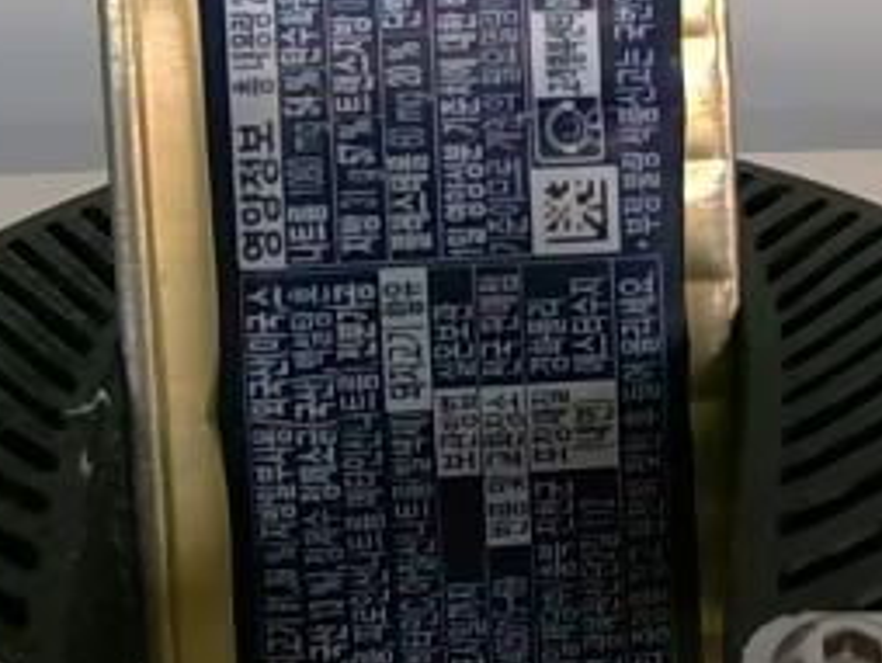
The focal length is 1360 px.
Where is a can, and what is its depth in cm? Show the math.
Pixel: (414, 43)
Endpoints: (126, 346), (735, 307)
Span in the image = √((735 - 126)² + (346 - 307)²) = 610 px
Physical span ≈ 4.7 cm
Distance from the camera = focal length × physical span / span in the image = 1360 × 4.7 / 610 = 10.5 cm
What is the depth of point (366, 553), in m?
0.10
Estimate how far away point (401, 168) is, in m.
0.10
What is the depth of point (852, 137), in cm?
65.6
